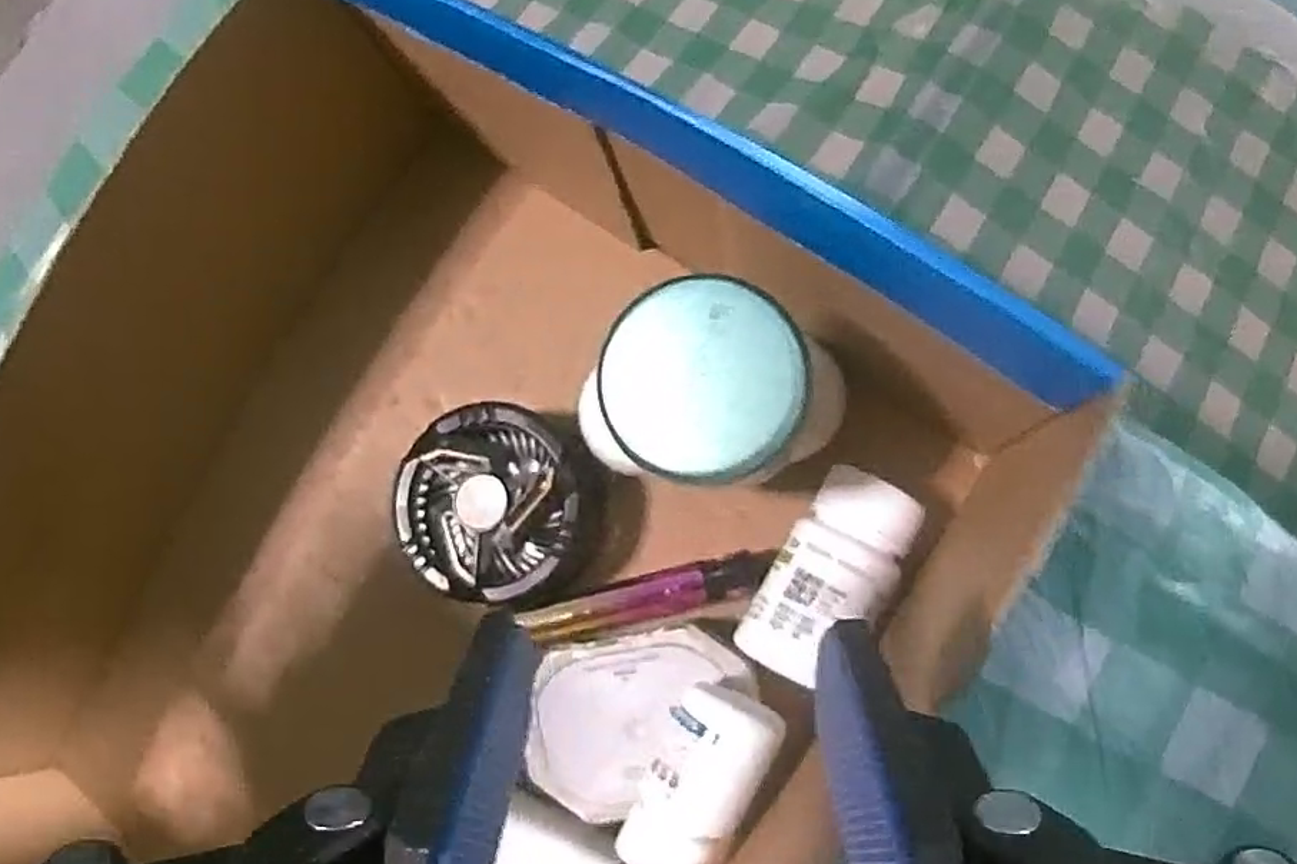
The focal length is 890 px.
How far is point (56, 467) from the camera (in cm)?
21.6
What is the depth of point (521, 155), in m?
0.259
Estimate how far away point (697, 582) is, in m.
0.233
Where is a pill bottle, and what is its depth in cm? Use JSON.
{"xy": [832, 572], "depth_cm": 22.0}
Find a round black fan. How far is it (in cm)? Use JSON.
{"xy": [491, 495], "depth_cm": 23.9}
